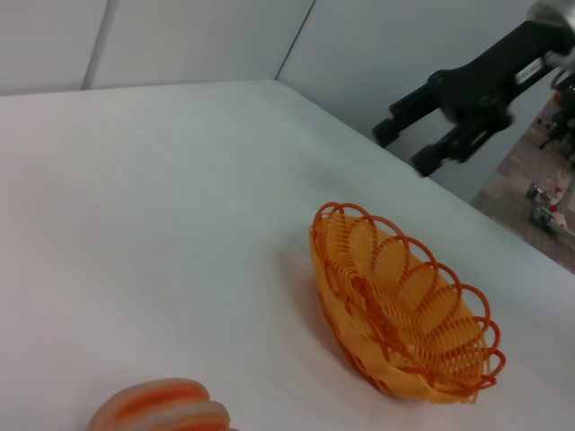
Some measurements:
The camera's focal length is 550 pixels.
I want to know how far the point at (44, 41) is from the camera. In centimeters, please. About 43.2 cm
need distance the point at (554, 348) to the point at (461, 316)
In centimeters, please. About 18.5 cm
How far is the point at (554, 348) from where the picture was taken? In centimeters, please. About 51.7 cm
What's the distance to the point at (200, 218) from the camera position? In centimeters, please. About 41.5 cm
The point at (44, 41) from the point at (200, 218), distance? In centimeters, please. About 18.6 cm
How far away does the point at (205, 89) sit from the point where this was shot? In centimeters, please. About 64.9 cm
